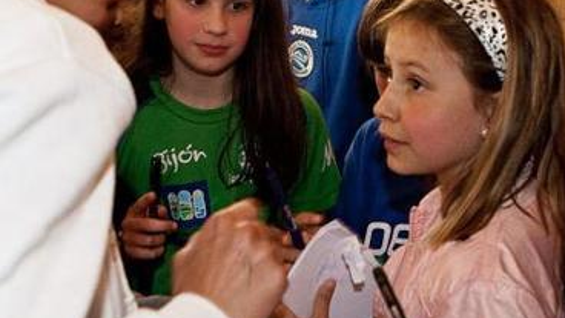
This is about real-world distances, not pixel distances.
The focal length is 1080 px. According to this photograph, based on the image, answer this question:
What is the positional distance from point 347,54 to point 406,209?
3.31 feet

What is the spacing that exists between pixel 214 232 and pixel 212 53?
148 centimetres

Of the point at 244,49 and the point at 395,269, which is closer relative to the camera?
the point at 395,269

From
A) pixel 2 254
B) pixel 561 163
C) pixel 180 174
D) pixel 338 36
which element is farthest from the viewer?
pixel 338 36

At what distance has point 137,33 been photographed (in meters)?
2.96

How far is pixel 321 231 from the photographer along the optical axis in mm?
2062

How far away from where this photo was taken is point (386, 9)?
2.59 m

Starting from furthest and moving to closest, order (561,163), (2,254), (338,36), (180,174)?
(338,36) → (180,174) → (561,163) → (2,254)

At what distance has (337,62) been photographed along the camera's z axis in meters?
3.66

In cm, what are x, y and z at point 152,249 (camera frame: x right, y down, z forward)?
(-30, 21, 254)

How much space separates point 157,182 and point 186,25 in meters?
0.42

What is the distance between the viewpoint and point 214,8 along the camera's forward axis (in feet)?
9.21

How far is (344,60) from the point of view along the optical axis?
3.64m

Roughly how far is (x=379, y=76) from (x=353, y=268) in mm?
731

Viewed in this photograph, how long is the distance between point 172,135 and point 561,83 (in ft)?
3.40

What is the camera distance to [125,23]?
3.03m

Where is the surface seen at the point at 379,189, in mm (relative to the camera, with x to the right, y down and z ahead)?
(251, 79, 2766)

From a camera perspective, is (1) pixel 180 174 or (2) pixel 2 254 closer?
(2) pixel 2 254

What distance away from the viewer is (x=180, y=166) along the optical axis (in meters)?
2.71

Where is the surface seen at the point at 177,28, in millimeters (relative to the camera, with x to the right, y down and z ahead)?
(-271, -338, 2816)

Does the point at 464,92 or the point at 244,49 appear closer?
the point at 464,92

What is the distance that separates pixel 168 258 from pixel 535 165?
1001mm

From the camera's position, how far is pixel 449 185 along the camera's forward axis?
2.20 m
